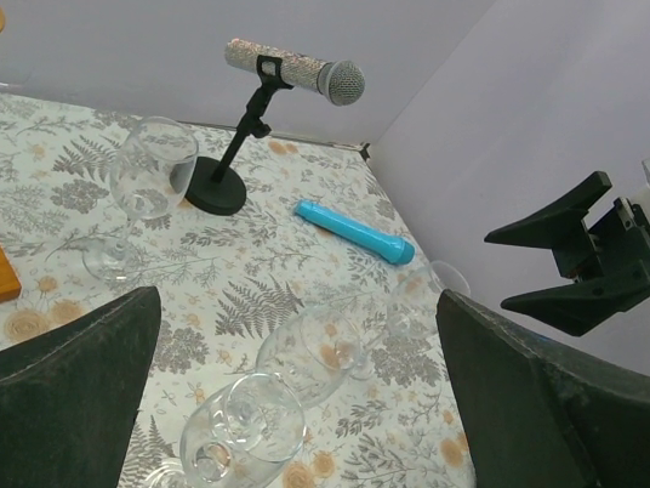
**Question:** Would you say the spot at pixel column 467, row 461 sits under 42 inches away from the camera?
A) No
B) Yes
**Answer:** B

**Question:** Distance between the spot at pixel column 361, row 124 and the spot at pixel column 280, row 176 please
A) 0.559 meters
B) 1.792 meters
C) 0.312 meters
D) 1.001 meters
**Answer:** C

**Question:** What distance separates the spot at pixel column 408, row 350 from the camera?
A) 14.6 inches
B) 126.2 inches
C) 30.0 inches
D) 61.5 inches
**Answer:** C

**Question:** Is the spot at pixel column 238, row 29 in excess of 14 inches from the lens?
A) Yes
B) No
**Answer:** A

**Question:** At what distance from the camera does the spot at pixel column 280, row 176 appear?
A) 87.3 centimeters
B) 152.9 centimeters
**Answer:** A

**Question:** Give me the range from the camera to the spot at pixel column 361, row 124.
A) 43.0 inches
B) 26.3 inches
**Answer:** A

